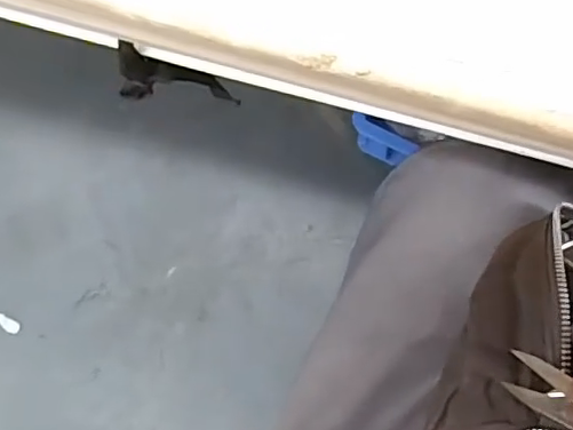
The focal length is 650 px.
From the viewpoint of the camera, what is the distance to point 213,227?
97.2cm

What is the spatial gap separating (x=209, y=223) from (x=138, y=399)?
0.26 metres

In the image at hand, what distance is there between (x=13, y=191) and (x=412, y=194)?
78.2 centimetres

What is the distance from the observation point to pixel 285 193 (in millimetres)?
950

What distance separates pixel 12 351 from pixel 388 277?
74.1 cm

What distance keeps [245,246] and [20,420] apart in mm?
365

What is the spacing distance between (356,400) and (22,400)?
0.72 meters

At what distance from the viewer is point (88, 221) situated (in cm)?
100.1

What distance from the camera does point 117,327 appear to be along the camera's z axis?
95.5cm

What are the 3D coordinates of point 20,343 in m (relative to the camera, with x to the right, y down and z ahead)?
(-0.339, 0.172, 0.967)

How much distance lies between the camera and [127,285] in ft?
3.12

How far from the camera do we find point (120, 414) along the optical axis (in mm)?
958

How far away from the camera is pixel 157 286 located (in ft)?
3.10

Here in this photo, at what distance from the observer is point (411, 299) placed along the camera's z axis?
1.196 ft

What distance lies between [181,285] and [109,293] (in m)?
0.10

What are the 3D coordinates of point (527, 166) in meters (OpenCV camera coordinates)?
(0.147, -0.029, 0.375)

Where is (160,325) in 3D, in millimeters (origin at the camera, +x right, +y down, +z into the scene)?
(-160, 151, 945)

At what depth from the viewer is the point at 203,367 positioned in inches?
37.98
